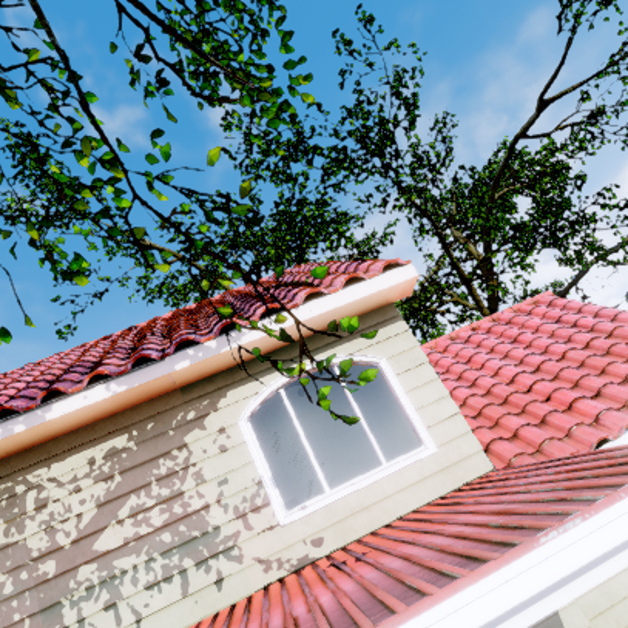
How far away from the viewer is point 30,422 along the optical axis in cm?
530

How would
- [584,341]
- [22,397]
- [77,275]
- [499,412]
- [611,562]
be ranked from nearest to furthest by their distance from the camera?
[611,562]
[77,275]
[22,397]
[499,412]
[584,341]

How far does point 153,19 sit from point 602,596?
7.96 m

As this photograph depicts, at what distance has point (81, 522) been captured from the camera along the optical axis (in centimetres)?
526

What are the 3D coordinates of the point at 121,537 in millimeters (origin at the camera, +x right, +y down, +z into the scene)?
(-2062, 2406, 5188)

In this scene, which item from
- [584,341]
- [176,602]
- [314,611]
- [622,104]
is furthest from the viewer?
[622,104]

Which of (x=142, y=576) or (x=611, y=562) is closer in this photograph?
(x=611, y=562)

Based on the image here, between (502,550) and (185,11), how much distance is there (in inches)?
207

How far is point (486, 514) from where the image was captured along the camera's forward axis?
353cm

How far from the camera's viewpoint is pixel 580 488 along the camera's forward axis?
2975 millimetres

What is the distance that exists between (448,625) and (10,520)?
5.03 meters

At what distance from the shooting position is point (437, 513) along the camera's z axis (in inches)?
180

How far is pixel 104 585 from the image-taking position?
497 centimetres

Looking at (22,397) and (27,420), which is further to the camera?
(22,397)

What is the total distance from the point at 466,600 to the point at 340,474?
348 centimetres

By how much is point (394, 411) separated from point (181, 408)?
2593mm

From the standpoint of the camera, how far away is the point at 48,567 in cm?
503

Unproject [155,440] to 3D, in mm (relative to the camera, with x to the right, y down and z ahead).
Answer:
(-1855, 1494, 5719)

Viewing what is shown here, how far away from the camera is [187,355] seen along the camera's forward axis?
18.8 ft

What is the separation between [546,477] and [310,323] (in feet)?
10.5

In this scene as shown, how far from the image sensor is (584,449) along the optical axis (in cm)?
642

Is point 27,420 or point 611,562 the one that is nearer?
point 611,562

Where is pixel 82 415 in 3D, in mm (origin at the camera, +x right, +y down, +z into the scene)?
(-2617, 1168, 5558)
